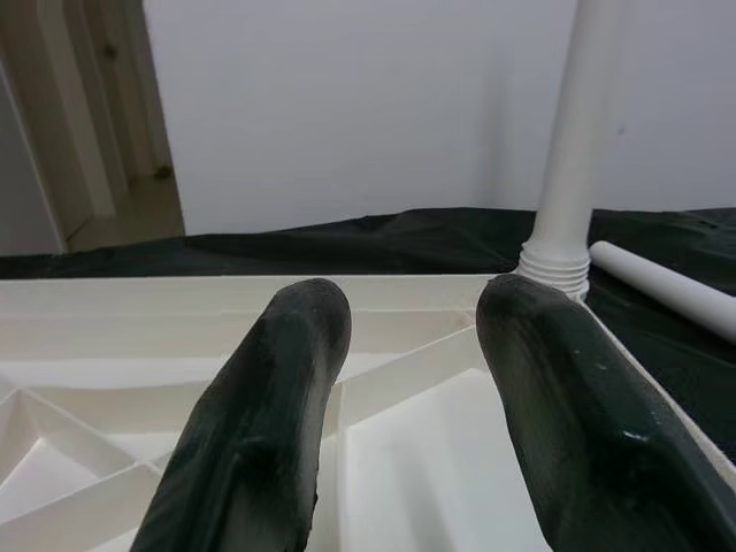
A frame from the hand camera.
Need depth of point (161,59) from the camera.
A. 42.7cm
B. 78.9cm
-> A.
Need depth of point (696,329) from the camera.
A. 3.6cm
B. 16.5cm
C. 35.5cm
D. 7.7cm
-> C.
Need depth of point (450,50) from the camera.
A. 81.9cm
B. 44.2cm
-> B.
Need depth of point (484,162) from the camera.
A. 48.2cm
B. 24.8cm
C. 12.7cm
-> A.
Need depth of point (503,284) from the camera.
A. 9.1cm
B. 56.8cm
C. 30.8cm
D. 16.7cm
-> A.
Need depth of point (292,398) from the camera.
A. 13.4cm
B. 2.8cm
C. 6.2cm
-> C.
